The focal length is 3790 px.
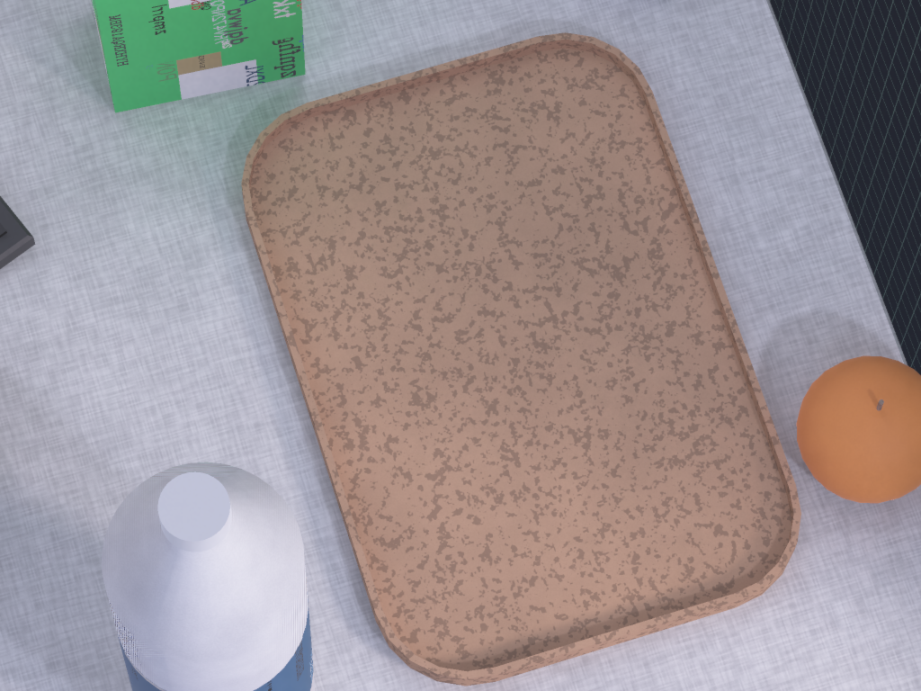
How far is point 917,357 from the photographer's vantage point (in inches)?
100.09

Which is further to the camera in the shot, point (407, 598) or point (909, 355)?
point (909, 355)

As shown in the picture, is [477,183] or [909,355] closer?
[477,183]

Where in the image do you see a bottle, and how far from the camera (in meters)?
[209, 584], 1.601 meters

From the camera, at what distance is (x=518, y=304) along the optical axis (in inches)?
76.02

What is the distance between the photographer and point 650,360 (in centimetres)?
192.2

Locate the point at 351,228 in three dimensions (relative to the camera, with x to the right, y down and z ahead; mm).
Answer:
(-56, -60, 1943)

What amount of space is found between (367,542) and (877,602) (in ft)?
0.838

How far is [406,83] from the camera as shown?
6.432 feet

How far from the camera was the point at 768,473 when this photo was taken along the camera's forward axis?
1903 mm

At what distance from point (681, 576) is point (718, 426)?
81 millimetres

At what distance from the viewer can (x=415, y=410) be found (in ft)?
6.270

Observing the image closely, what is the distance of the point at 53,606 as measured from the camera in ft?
6.160

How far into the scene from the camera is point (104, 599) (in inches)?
73.99

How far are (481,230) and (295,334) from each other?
11.0cm

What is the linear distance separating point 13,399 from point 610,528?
30.7 cm

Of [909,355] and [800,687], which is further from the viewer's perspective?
[909,355]

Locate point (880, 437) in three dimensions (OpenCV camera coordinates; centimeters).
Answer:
(20.4, 4.5, 184.5)
